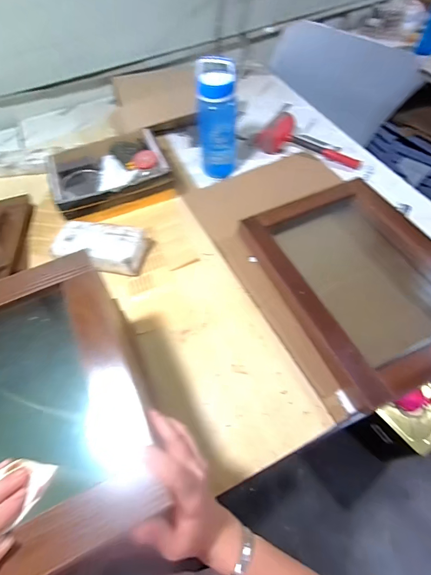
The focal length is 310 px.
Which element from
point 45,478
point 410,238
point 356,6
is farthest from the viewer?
point 356,6

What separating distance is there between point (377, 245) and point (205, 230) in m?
0.411

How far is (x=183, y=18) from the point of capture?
3.710 feet

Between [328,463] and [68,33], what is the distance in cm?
190.3

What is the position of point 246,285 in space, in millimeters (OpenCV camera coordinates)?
(71, -3, 709)

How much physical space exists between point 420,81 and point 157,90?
41.34 inches

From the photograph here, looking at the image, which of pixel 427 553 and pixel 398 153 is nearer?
pixel 427 553

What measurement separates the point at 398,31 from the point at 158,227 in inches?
57.59

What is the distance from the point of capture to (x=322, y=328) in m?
0.588

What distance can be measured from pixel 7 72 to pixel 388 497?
2.152 meters

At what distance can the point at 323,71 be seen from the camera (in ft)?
4.375

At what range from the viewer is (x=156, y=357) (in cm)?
60.7

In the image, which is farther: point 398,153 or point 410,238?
point 398,153

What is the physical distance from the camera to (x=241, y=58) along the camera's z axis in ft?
4.280

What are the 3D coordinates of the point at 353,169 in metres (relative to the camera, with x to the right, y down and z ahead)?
(0.412, -0.352, 0.938)

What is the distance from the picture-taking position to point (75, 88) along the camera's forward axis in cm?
118.5

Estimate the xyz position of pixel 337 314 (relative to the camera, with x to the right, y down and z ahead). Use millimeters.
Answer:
(267, 59, 686)

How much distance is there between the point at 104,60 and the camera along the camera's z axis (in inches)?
47.12

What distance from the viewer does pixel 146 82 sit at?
1020 millimetres

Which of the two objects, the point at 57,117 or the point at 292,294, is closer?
the point at 292,294

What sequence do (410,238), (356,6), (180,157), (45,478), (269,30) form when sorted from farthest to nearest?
(356,6) → (269,30) → (180,157) → (410,238) → (45,478)

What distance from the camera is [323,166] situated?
0.911 m

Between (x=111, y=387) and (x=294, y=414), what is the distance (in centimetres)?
31.5
